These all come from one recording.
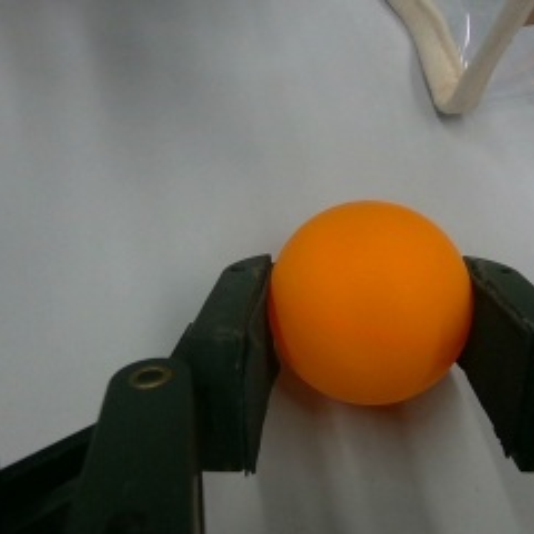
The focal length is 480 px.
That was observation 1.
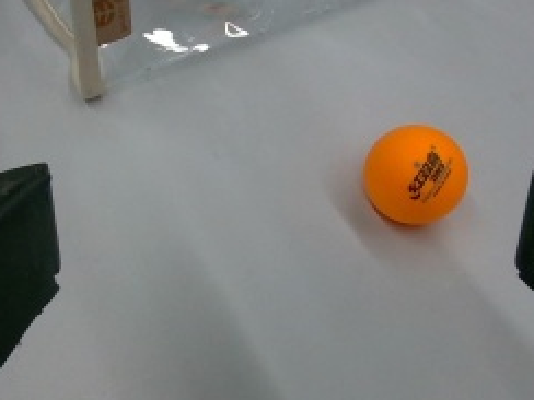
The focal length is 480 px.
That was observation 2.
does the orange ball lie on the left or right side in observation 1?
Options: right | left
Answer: right
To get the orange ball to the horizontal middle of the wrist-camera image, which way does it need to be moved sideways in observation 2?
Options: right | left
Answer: left
